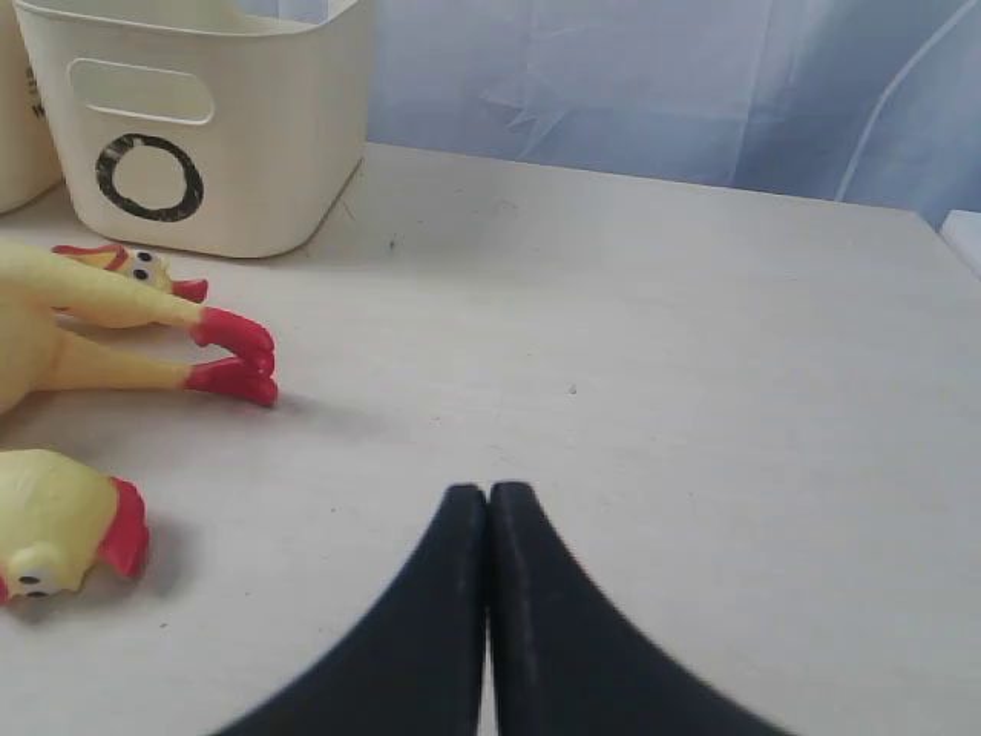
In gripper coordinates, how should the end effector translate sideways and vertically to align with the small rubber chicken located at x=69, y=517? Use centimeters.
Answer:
left by 15.0 cm, down by 8.7 cm
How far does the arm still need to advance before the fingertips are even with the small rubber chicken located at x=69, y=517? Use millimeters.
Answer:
137 mm
